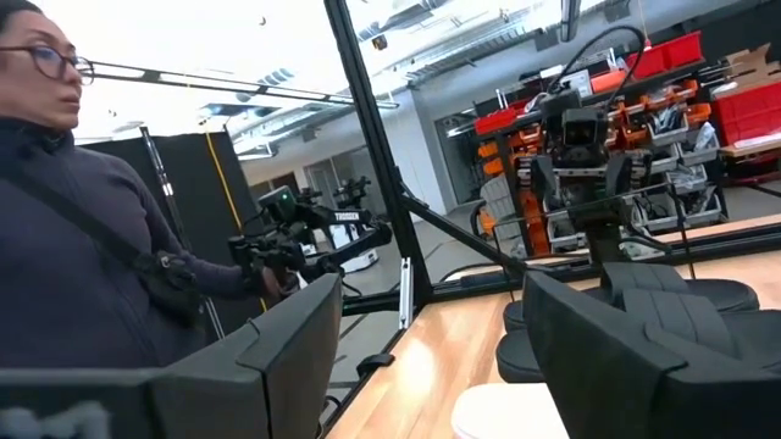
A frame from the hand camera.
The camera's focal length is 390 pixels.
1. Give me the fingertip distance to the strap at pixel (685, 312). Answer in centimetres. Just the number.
32.0
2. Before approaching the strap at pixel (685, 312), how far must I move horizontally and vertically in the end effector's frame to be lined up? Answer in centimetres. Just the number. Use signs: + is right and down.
[23.2, 12.8]
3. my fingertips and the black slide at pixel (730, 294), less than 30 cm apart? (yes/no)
No
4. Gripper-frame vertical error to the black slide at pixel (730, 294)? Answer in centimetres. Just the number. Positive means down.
13.9
